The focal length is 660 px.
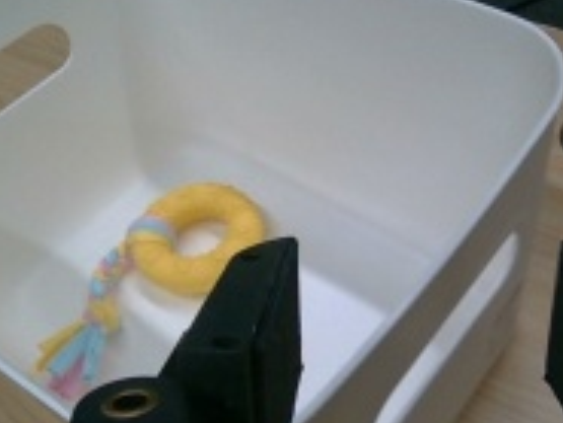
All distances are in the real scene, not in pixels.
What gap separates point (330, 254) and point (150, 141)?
0.133 metres

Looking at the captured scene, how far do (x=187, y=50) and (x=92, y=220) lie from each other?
0.361ft

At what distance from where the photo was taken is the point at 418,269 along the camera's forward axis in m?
0.325

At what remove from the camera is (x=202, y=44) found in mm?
356

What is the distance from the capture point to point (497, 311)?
23.5 centimetres

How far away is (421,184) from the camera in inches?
11.85

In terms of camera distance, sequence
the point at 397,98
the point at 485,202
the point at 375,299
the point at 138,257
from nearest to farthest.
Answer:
1. the point at 485,202
2. the point at 397,98
3. the point at 375,299
4. the point at 138,257

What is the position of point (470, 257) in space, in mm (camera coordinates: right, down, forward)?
(51, 12, 173)

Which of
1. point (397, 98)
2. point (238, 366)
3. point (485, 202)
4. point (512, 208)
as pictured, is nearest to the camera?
point (238, 366)

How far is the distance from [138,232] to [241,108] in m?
0.087

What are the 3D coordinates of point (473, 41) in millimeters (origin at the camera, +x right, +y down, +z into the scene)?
(67, -59, 229)

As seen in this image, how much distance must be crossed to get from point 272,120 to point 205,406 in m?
0.293

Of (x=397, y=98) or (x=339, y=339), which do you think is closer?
(x=397, y=98)

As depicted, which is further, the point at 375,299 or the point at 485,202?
the point at 375,299

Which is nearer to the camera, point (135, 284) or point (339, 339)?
point (339, 339)

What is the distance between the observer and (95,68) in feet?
1.207

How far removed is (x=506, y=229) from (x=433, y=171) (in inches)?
3.87

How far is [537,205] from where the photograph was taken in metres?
0.211

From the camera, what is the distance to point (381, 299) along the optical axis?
0.322 meters

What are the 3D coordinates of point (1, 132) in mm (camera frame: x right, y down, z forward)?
(-134, -37, 346)

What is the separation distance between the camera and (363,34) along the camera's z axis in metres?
0.269

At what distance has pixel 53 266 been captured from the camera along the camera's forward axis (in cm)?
37.9
